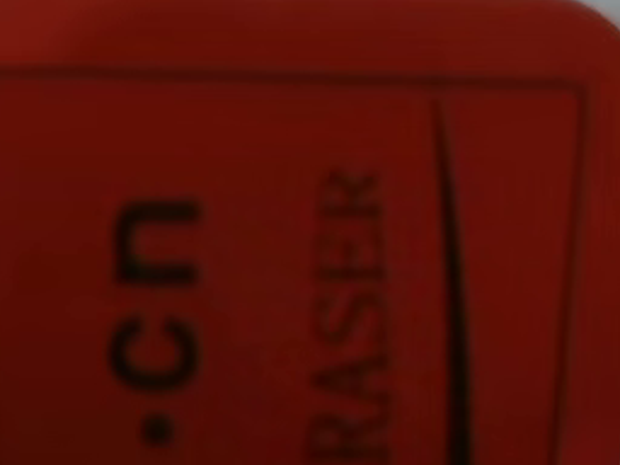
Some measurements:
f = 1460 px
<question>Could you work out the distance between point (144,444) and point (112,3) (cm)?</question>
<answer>roughly 3.2 centimetres</answer>
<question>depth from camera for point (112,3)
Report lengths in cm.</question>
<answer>roughly 10.6 centimetres</answer>
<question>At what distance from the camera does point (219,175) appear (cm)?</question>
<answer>roughly 10.6 centimetres</answer>
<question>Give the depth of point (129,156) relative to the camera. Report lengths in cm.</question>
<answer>roughly 10.6 centimetres</answer>
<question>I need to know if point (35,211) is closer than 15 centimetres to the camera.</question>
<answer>yes</answer>
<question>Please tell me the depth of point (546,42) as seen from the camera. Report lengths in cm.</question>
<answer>roughly 10.8 centimetres</answer>
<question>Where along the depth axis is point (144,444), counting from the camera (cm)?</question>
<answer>roughly 10.9 centimetres</answer>
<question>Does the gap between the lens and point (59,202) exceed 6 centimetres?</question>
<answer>yes</answer>
